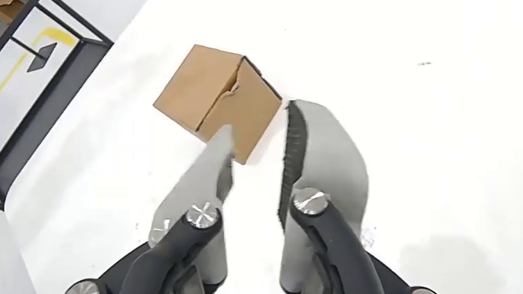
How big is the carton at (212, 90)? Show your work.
Real size ≈ 11.1 cm
Endpoints: (177, 67), (267, 127)
Size in pixels = sqrt((267 - 177)^2 + (127 - 67)^2) = 108 px
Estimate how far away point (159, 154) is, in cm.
44.3
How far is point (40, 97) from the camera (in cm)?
148.9
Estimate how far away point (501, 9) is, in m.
0.279
